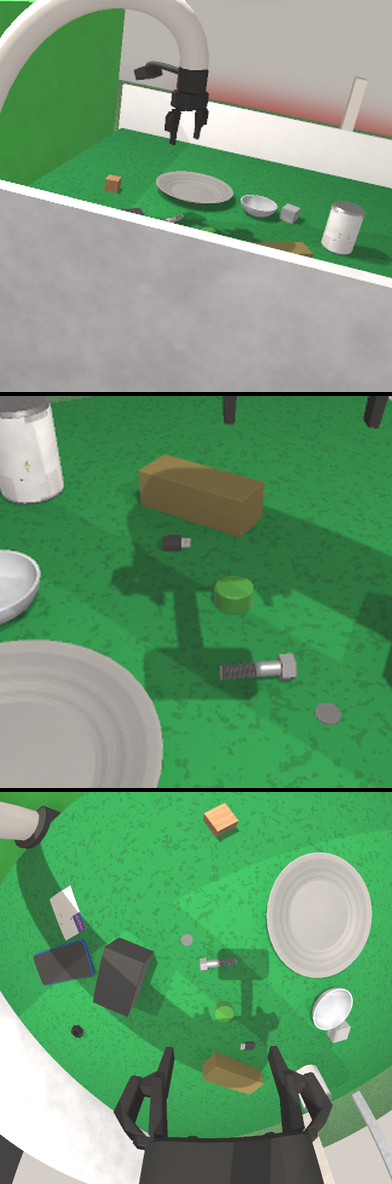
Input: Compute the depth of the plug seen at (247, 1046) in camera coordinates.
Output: Approx. 40.2 centimeters.
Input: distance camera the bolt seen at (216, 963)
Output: Approx. 31.7 centimeters.
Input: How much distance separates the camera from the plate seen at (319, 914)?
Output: Approx. 28.2 centimeters.
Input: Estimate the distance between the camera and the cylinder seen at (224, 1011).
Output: Approx. 35.1 centimeters.
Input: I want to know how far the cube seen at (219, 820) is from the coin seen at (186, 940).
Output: Approx. 18.8 centimeters.
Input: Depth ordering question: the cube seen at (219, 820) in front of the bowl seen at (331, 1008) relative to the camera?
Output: Yes.
